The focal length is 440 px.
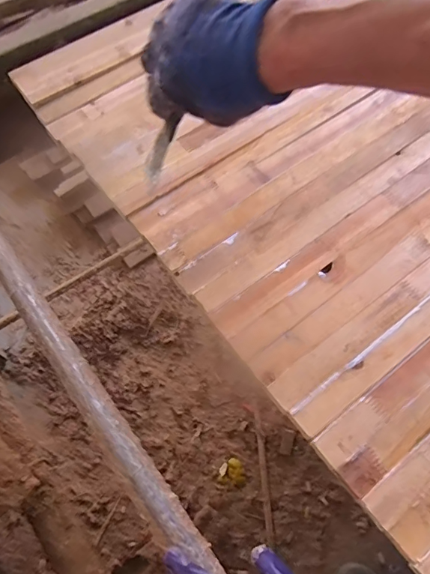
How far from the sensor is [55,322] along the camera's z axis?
49.8 cm

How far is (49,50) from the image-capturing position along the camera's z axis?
68.1 cm

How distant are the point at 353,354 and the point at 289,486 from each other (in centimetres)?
84.0

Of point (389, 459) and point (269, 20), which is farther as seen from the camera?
point (389, 459)

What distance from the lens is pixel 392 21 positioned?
0.26 meters

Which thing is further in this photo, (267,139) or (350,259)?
(267,139)

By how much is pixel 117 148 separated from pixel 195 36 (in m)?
0.29

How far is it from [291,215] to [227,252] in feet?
0.31

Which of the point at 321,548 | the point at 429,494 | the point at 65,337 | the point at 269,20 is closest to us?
the point at 269,20

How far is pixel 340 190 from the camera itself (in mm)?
557

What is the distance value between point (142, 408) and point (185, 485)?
237 mm

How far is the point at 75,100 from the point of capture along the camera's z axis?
0.62m

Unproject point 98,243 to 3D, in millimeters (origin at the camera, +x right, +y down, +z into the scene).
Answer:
(-394, -148, 1486)

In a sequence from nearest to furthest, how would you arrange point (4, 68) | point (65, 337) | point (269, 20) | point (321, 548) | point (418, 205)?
point (269, 20)
point (65, 337)
point (418, 205)
point (4, 68)
point (321, 548)

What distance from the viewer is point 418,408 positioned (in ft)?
1.46

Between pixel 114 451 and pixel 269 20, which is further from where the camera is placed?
pixel 114 451

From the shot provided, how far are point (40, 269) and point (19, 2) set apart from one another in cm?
110.2

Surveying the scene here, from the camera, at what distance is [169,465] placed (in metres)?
1.18

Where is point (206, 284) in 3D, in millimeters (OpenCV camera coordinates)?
(-10, -3, 496)

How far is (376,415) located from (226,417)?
84.6 cm

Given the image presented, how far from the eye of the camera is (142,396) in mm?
1263

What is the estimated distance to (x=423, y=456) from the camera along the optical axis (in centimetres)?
42.6

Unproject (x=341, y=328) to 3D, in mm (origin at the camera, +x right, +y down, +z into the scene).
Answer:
(137, 45, 476)
